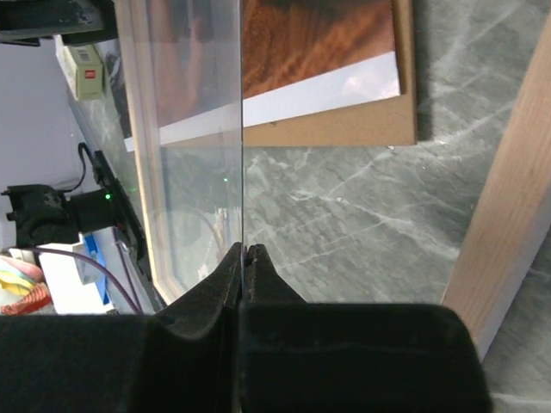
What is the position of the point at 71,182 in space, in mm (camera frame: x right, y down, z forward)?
(-490, -57, 879)

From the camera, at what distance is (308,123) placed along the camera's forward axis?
18.7cm

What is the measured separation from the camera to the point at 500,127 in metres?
0.123

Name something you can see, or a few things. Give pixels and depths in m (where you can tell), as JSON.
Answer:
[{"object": "clear pane", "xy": [207, 163]}, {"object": "brown backing panel", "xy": [340, 133], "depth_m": 0.172}]

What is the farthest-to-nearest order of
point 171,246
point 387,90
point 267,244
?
point 171,246, point 267,244, point 387,90

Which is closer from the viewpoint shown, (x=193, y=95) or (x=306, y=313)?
(x=306, y=313)

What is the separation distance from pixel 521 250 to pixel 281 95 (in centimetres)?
12.8

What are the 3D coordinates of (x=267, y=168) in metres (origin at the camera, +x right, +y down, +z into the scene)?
(-0.005, -0.024, 0.237)

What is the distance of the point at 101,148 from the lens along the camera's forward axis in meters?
0.622

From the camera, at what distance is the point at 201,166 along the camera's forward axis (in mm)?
308

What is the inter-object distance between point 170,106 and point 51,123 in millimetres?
562

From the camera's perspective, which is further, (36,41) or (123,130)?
(123,130)

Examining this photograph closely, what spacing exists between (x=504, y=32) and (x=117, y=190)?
0.556 m

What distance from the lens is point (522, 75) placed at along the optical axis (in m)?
0.114

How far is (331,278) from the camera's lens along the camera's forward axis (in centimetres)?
21.5

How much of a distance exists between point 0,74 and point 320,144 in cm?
68.9

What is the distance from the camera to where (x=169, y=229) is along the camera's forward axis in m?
0.415

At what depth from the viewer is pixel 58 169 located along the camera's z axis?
0.836 meters
